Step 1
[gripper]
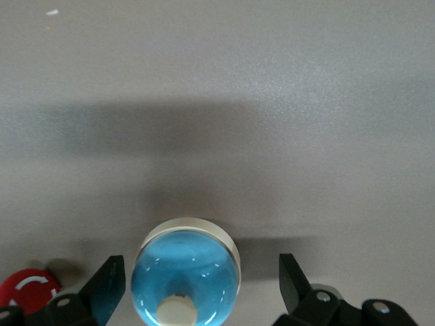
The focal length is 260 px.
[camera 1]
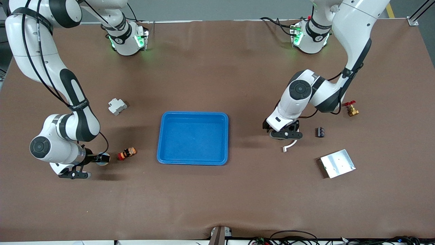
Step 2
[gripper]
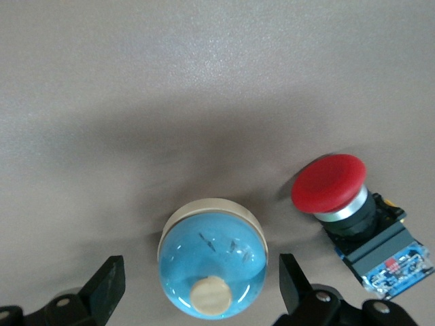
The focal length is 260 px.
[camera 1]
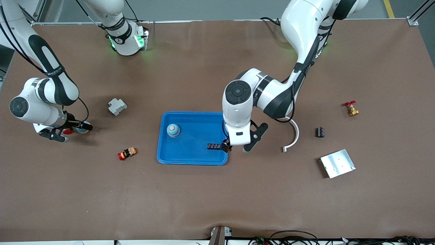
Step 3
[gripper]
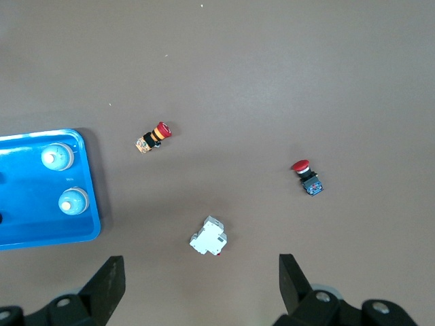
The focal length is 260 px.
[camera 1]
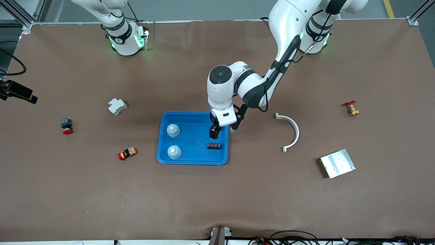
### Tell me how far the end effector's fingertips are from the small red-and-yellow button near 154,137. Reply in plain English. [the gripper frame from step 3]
It's 445 mm.

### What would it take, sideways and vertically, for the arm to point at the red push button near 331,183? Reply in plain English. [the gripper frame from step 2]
It needs 61 mm right and 56 mm up.

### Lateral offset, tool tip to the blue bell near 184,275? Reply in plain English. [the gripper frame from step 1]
6 mm left, approximately.

